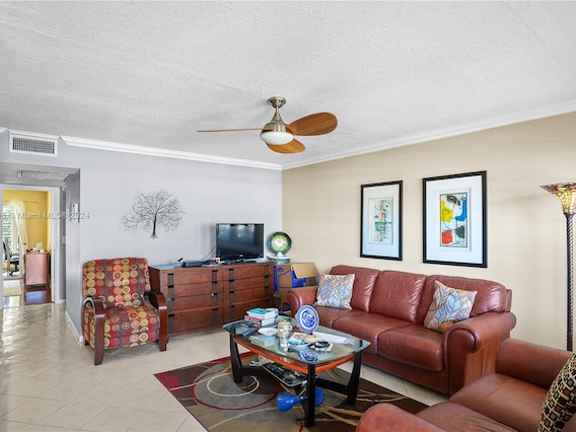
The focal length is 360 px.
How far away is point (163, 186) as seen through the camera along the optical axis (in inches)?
197

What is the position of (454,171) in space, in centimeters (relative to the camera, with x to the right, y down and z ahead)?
(182, -48, 394)

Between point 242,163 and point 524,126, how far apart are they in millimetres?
3778

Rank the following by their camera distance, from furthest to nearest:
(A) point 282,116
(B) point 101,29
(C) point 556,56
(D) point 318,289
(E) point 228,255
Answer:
(E) point 228,255 > (D) point 318,289 > (A) point 282,116 > (C) point 556,56 > (B) point 101,29

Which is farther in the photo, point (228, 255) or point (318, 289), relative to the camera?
point (228, 255)

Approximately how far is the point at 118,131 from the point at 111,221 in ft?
4.00

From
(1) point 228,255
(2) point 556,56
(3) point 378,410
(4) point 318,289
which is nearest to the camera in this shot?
(3) point 378,410

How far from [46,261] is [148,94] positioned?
633 cm

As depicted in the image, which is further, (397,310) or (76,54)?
(397,310)

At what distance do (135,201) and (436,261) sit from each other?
3833 millimetres

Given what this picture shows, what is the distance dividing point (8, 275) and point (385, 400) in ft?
33.8

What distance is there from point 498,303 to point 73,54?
12.5 feet

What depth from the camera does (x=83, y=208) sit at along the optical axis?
4.37m

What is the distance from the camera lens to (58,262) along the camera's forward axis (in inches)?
254

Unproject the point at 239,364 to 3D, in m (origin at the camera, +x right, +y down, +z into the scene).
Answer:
(-0.42, 1.30, 3.15)

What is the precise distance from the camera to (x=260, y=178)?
19.9 feet

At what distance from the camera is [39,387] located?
3.07m

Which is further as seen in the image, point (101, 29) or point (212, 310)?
point (212, 310)

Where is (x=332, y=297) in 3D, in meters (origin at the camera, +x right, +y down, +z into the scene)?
(0.51, 0.94, 4.17)

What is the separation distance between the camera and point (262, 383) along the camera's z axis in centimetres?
317

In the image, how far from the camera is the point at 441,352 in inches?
114

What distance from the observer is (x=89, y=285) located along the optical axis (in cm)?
410

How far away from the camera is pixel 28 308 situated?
19.4 feet
